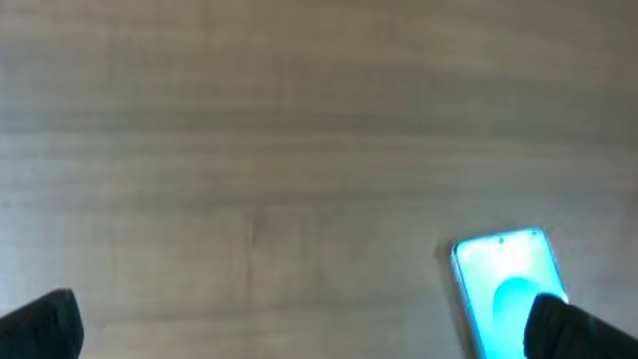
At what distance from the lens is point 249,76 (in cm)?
27.0

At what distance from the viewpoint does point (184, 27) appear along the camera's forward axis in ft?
0.873

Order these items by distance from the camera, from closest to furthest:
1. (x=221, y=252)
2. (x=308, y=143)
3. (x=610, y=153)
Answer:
(x=221, y=252) < (x=308, y=143) < (x=610, y=153)

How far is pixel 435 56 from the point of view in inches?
12.70

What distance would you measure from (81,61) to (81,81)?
12 mm

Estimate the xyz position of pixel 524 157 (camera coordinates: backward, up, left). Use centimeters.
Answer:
(-31.9, 1.5, -14.1)

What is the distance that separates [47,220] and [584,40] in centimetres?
41.1

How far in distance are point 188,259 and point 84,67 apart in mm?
117

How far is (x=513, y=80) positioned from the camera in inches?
13.38

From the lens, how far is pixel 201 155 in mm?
246

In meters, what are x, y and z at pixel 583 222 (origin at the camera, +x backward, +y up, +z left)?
(-0.318, -0.029, -0.180)

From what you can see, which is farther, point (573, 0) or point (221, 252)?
point (573, 0)

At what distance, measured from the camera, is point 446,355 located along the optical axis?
0.839 ft

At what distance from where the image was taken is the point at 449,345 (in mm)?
258

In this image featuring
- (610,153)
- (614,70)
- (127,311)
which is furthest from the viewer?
(614,70)

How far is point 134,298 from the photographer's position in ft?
0.704

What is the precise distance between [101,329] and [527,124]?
0.967 ft

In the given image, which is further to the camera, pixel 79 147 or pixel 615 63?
pixel 615 63

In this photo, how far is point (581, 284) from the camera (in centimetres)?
30.0

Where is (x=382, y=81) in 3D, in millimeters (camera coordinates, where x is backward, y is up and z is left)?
(-300, 64, -41)

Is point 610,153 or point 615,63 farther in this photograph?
point 615,63

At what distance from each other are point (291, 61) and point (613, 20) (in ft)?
1.023

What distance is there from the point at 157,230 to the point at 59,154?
0.199ft
